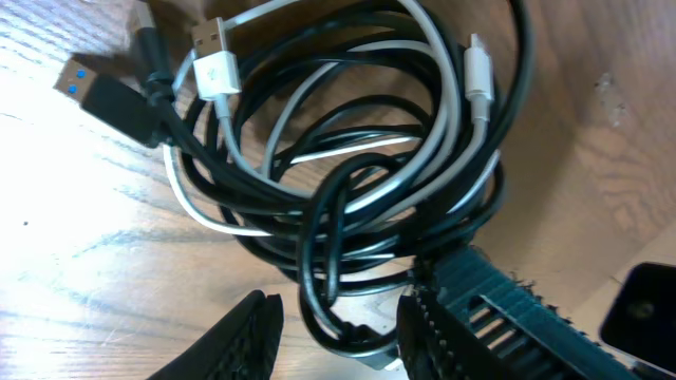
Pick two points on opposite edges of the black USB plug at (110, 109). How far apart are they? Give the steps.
Physical size ≈ 1.3 cm
Opposite edges: (103, 122), (125, 86)
Size in the image = √((125 − 103)² + (122 − 86)²) = 42 px
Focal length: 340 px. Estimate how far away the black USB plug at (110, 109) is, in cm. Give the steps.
Distance from the camera = focal length × physical size / size in the image = 340 × 1.3 / 42 = 10.5 cm
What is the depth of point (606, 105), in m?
0.288
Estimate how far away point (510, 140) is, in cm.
25.7
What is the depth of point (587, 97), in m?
0.270
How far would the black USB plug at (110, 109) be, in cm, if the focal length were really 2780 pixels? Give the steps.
Distance from the camera = focal length × physical size / size in the image = 2780 × 1.3 / 42 = 86.0 cm
